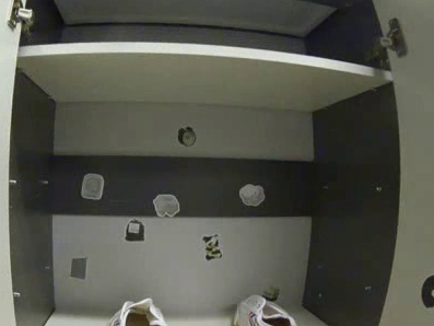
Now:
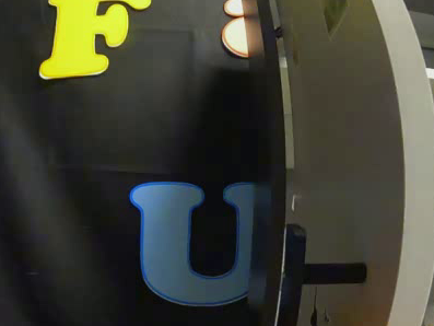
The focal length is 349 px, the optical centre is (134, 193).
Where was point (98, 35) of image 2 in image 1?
out of view
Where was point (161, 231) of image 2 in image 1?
out of view
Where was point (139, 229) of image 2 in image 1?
out of view
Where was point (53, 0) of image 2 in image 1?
out of view
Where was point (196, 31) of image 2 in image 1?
hidden
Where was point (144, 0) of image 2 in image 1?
out of view
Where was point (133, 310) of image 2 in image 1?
out of view
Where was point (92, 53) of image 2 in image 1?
out of view
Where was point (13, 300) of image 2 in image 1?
out of view
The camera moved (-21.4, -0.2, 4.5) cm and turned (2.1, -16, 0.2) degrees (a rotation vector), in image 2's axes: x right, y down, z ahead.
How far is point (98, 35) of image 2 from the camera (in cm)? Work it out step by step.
In image 1: out of view, so can't triangulate
Estimated depth ≈ 80.8 cm
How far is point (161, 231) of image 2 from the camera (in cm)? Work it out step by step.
In image 1: out of view, so can't triangulate
Estimated depth ≈ 78.9 cm
